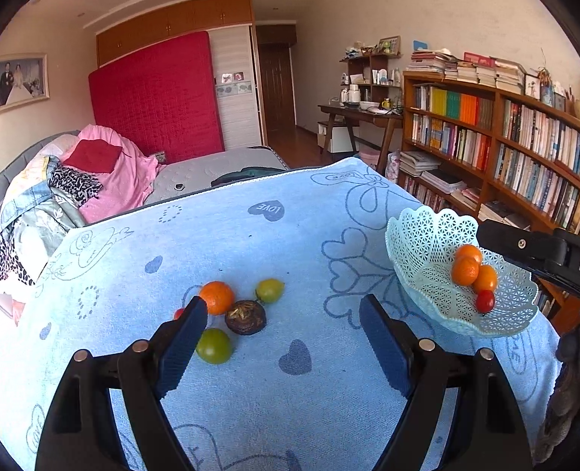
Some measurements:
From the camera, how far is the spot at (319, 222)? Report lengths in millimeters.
367

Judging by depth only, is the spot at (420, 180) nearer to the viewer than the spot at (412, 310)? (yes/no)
no

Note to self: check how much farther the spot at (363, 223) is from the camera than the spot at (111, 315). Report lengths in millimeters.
131

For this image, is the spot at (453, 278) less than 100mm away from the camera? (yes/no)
no

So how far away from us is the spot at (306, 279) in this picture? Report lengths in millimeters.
276

